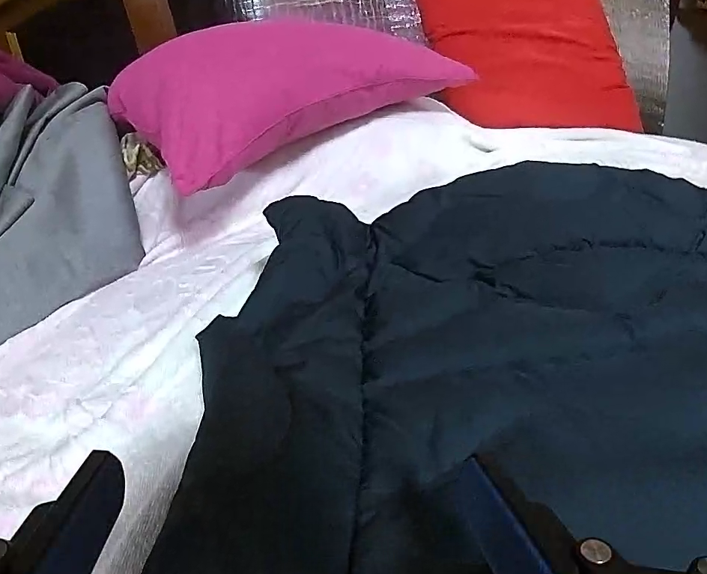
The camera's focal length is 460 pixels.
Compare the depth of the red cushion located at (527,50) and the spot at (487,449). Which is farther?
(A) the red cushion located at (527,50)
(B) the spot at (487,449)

A

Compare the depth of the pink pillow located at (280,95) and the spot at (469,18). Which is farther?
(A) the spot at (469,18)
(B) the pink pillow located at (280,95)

A

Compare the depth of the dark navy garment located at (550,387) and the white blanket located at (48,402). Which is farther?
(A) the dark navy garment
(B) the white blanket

B

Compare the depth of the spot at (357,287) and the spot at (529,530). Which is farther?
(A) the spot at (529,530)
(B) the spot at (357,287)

B

